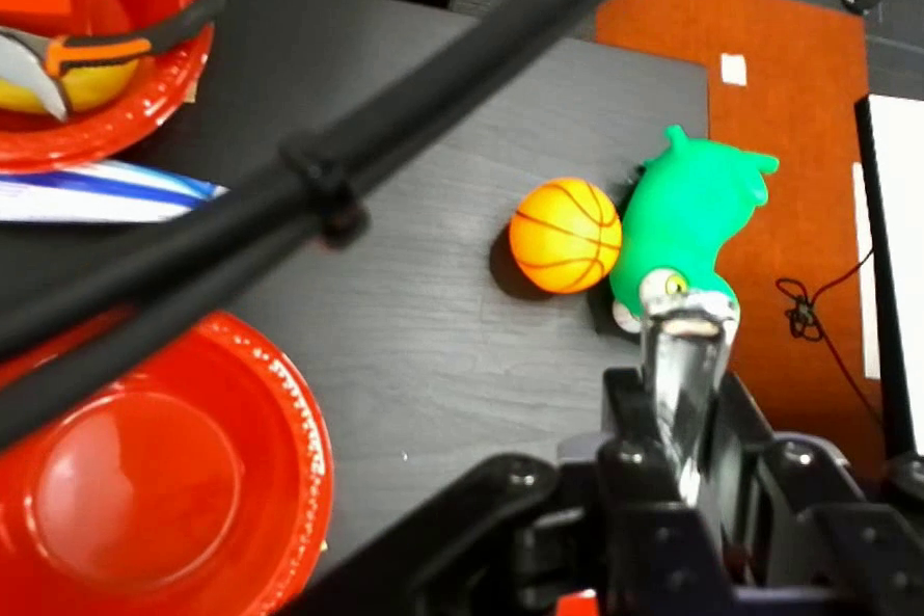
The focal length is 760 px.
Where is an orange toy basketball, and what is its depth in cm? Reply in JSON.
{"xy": [565, 235], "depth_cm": 40.6}
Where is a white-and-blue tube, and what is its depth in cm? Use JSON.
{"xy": [56, 192], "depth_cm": 35.2}
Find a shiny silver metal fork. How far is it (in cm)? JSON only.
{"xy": [680, 377], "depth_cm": 15.2}
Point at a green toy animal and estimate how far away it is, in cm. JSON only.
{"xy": [689, 205], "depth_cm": 43.9}
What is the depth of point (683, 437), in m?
0.16
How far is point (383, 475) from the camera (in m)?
0.41
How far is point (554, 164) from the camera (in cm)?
47.7
